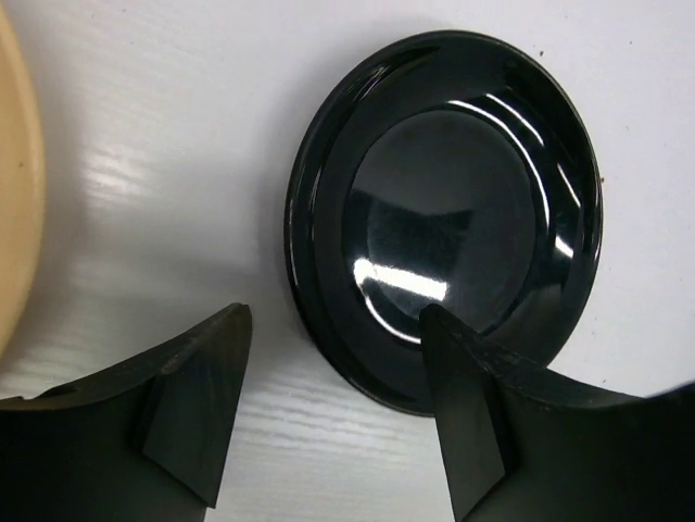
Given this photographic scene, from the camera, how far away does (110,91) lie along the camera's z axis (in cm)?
12.5

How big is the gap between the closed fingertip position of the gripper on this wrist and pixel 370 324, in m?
0.02

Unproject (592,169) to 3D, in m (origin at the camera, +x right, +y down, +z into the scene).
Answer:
(0.105, -0.043, 0.183)

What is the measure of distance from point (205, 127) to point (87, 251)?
53 millimetres

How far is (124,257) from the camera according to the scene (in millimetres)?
130

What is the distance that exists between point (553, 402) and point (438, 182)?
0.385 feet

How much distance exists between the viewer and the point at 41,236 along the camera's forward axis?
0.11 meters

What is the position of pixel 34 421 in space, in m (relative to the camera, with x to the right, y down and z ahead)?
(-0.039, 0.019, 0.052)

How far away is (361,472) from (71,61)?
0.17 m

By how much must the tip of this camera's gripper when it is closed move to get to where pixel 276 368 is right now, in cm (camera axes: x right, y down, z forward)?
(-2.1, 2.0, 0.4)

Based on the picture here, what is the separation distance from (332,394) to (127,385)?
3.70 inches

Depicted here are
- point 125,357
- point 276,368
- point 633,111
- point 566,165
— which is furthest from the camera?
point 633,111

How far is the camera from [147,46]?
12.8 centimetres

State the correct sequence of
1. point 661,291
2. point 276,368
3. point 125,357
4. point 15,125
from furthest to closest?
point 661,291
point 276,368
point 125,357
point 15,125

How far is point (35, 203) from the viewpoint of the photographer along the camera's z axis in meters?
0.11

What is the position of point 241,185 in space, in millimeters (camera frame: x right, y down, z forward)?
(-37, -27, 143)

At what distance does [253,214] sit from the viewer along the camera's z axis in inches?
5.72

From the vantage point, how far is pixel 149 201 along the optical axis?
132mm

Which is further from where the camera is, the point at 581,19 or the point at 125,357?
the point at 581,19

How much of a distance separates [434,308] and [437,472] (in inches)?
3.54

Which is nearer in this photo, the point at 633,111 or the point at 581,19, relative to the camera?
the point at 581,19

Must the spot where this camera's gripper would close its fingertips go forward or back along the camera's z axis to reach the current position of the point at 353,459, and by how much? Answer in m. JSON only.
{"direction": "forward", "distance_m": 0.020}

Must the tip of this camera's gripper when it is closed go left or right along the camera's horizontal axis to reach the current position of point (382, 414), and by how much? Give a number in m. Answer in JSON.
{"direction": "right", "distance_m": 0.019}

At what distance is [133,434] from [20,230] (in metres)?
0.07

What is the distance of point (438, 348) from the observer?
127mm

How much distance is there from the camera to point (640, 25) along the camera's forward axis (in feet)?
0.71

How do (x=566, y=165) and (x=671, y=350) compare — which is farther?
(x=671, y=350)
